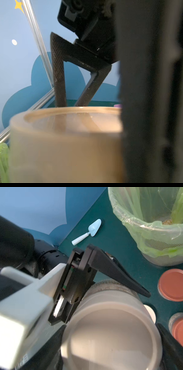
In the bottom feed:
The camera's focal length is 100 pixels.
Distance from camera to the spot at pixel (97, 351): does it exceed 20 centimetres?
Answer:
nope
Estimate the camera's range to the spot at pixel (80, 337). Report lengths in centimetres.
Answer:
About 8.1 centimetres from the camera.
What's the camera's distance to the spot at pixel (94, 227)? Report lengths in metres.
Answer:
0.561 metres or so.
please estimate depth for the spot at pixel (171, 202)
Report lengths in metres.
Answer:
About 0.298 metres.
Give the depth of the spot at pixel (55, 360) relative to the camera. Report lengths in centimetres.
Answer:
Maybe 8.9 centimetres.
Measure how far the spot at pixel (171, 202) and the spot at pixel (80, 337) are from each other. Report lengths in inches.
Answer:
I get 17.9 inches.
